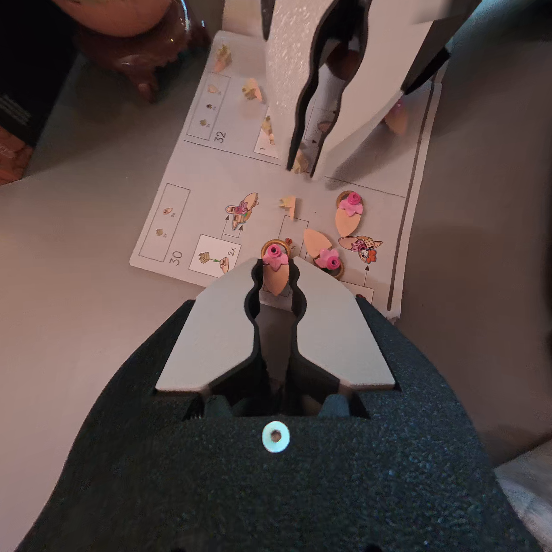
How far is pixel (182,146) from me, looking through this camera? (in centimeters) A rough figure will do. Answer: 17 cm
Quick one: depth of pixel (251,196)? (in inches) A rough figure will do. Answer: 6 in
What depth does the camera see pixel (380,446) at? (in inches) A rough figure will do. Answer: 2 in
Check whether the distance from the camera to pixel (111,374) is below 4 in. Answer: No
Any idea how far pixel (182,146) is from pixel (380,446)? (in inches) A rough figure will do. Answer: 8 in
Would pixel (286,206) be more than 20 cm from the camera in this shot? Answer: No
